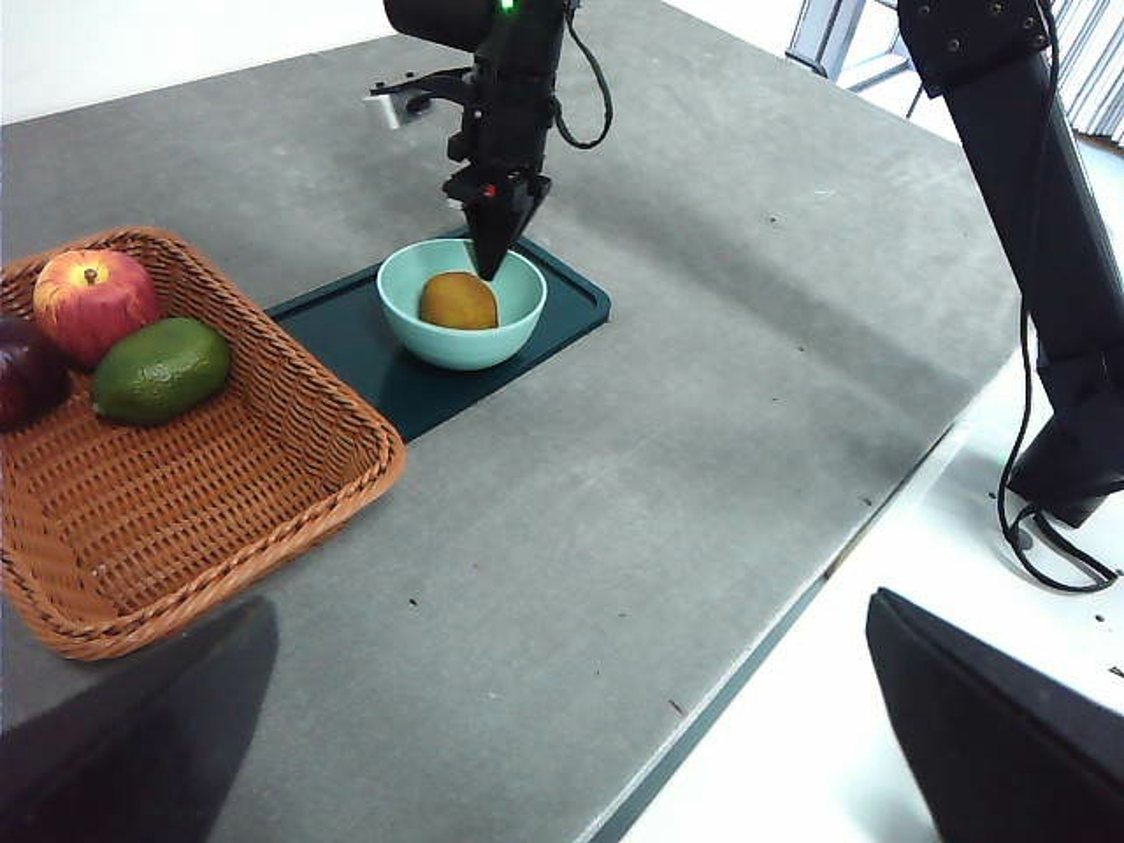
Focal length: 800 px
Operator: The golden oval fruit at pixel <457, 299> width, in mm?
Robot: About 55 mm, judging by the image.
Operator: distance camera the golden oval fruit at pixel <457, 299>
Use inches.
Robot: Roughly 22.5 in.
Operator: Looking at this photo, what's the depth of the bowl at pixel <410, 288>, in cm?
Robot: 60.0 cm, roughly.
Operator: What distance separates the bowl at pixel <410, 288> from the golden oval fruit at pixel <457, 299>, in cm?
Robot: Approximately 5.1 cm.
